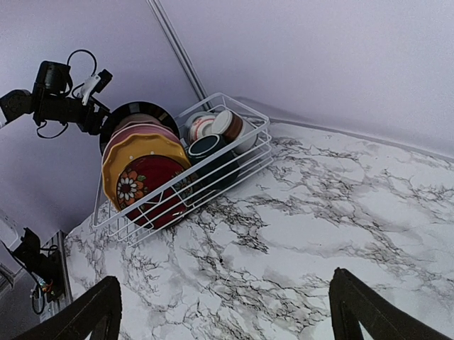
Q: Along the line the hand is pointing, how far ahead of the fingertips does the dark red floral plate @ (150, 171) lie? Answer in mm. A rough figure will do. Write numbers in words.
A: Three hundred sixty-three millimetres.
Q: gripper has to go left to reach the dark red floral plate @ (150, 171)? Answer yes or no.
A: Yes.
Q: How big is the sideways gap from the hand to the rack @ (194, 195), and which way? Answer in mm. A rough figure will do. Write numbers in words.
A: Left by fifty-six millimetres.
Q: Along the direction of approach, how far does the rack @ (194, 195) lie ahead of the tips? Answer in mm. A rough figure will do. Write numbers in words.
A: Three hundred sixty-one millimetres.
